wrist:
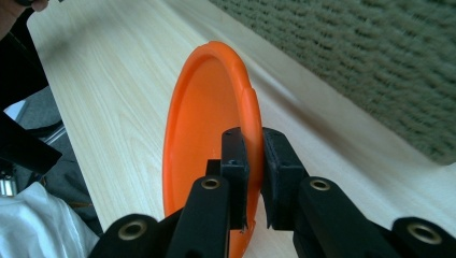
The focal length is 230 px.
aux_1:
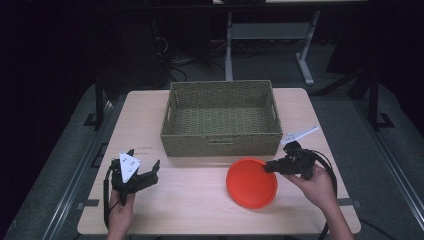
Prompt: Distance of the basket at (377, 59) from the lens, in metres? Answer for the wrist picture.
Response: 0.147 meters

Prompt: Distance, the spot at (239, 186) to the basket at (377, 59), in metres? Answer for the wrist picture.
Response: 0.131 meters

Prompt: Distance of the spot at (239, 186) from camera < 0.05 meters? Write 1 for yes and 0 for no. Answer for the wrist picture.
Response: 0

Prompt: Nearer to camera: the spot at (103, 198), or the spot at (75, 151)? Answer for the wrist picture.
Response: The spot at (103, 198)

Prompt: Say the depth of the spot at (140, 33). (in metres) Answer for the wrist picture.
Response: 0.333 meters

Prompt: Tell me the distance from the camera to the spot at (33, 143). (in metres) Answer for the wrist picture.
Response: 0.473 meters

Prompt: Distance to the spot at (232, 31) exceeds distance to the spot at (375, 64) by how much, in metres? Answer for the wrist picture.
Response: 0.129 meters

